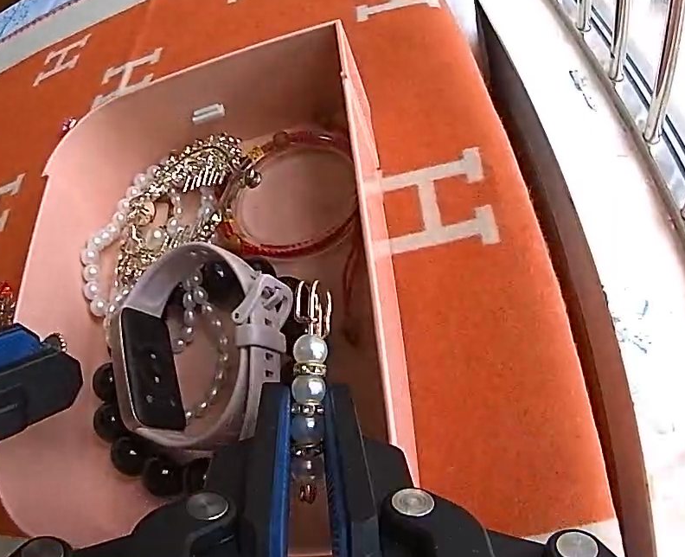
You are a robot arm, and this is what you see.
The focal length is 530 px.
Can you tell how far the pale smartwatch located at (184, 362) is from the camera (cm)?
Around 18.6 centimeters
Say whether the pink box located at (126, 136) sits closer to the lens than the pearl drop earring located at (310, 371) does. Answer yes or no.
No
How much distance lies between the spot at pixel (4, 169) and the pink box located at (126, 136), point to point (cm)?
Around 15.1 centimeters
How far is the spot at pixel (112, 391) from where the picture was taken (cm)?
Around 17.7 centimeters
